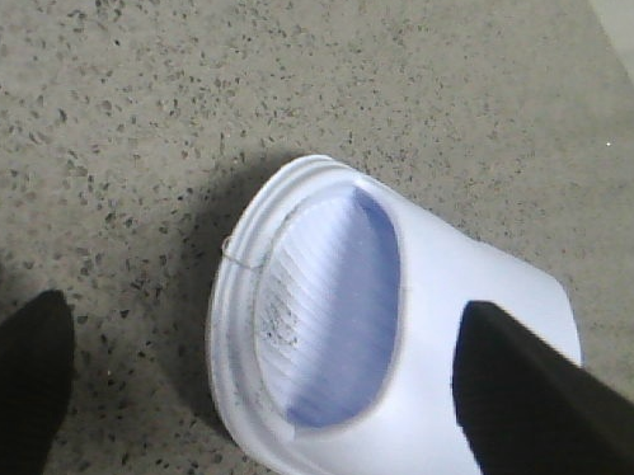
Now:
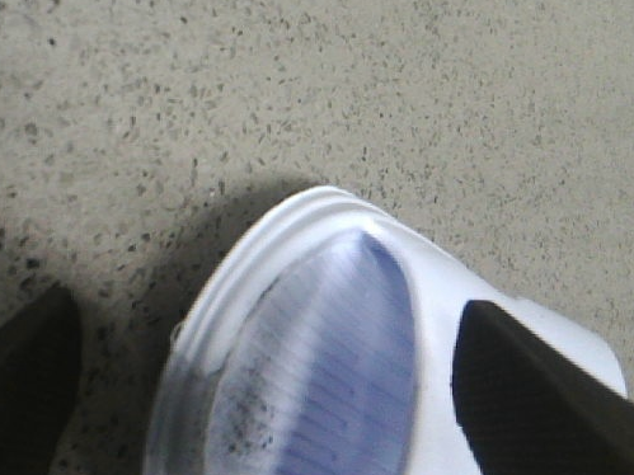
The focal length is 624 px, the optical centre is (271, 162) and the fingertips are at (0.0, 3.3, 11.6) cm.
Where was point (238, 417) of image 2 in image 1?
[272, 314]
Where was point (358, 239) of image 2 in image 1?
[352, 196]
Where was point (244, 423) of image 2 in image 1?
[276, 320]
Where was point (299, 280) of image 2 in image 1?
[307, 220]
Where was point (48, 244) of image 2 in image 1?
[123, 190]
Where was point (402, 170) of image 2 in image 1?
[381, 153]
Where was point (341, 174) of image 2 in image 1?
[333, 153]
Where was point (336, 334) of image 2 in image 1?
[338, 268]
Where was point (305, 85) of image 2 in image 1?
[301, 81]
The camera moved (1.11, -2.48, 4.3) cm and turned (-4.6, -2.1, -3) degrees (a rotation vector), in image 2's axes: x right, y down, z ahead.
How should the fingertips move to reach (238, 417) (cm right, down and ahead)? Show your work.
Same point in image 1: (272, 314)
Lens distortion: small
Corrected for the turn = (272, 314) rotated by (4.6, 2.1, 3) degrees = (288, 262)
Parallax in y = 262 - 417 = -155 px
Pixels from centre = 262 - 162 = 100 px
Depth = (focal length * move down - pixels from centre * move ahead) / parallax = (624 * (-2.48) - 100 * 4.3) / (-155) = (-1547.52 - 430) / (-155) = -1977.52 / (-155) = 12.8 cm
Right of the camera = (x - centre x) * depth / focal length = (238 - 271) * 12.8 / 624 = -0.7 cm
Down from the camera = (y - centre y) * depth / focal length = (417 - 162) * 12.8 / 624 = 5.2 cm
Offset = (right, down, depth) - fingertips = (-0.7, 5.2, 12.8) - (0.0, 3.3, 11.6) = (-0.7, 1.9, 1.2) cm
Is that point where the fingertips would close? no
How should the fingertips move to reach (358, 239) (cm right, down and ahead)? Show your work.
Same point in image 1: (352, 196)
Lens distortion: small
Corrected for the turn = (352, 196) rotated by (4.6, 2.1, 3) degrees = (375, 151)
Parallax in y = 151 - 239 = -88 px
Pixels from centre = 151 - 162 = -11 px
Depth = (focal length * move down - pixels from centre * move ahead) / parallax = (624 * (-2.48) - (-11) * 4.3) / (-88) = (-1547.52 - (-47.3)) / (-88) = -1500.22 / (-88) = 17.0 cm
Right of the camera = (x - centre x) * depth / focal length = (358 - 271) * 17.0 / 624 = 2.4 cm
Down from the camera = (y - centre y) * depth / focal length = (239 - 162) * 17.0 / 624 = 2.1 cm
Offset = (right, down, depth) - fingertips = (2.4, 2.1, 17.0) - (0.0, 3.3, 11.6) = (2.4, -1.2, 5.4) cm
Is that point where the fingertips would close? no
